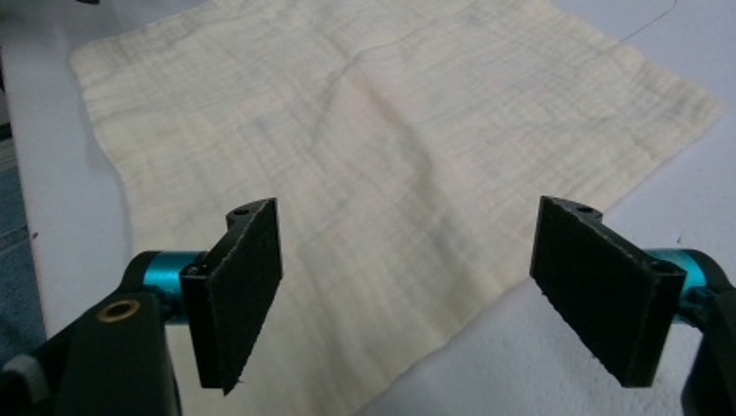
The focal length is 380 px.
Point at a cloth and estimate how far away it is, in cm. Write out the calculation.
Pixel: (410, 113)
Opposite edges: (148, 249), (677, 77)
Span in the image = √((677 − 148)² + (249 − 77)²) = 556 px
True span ≈ 28.1 cm
Distance from the camera = focal length × true span / span in the image = 380 × 28.1 / 556 = 19.2 cm
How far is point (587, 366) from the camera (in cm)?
12.4
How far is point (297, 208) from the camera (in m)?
0.168
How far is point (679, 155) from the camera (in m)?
0.174
